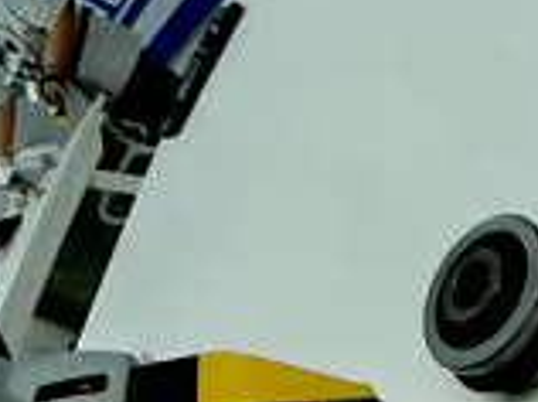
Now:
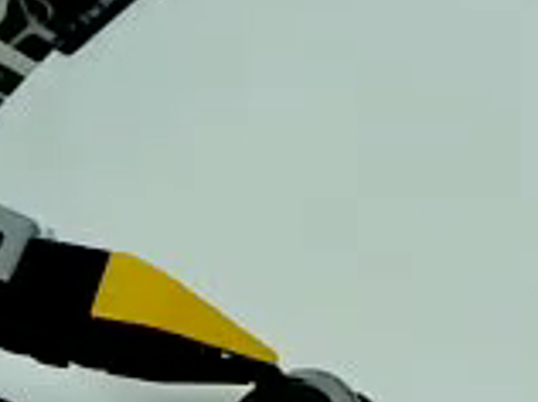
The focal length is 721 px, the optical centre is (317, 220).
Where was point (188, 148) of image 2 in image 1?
[308, 148]
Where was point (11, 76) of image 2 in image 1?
[127, 199]
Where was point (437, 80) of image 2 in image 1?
out of view
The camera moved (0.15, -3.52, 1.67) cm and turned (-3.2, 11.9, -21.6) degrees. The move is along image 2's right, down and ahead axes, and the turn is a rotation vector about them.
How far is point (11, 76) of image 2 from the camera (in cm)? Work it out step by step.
In image 1: (127, 199)
Lens distortion: too large to triangulate
Depth ~ 204.0 cm
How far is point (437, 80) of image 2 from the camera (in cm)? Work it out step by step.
In image 1: out of view, so can't triangulate
Depth ~ 27.1 cm
